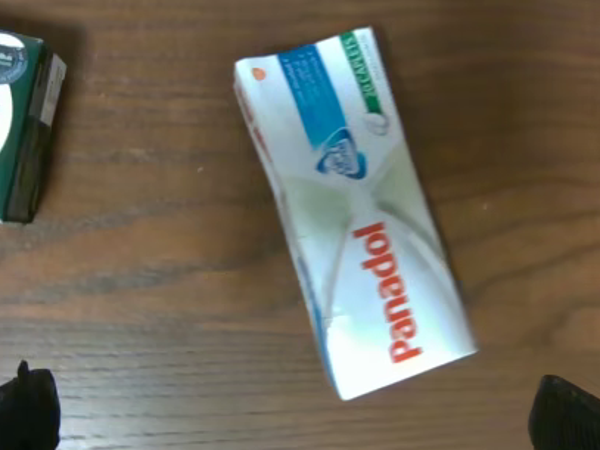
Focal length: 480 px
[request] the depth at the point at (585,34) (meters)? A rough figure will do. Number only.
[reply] 0.20
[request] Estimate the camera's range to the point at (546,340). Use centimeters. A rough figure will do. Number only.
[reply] 20
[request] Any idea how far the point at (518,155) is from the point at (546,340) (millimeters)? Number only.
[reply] 77
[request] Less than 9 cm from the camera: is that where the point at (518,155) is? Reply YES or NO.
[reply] NO
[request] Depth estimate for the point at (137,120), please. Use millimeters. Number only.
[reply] 183
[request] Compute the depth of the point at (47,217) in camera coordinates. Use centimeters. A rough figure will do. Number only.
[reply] 18
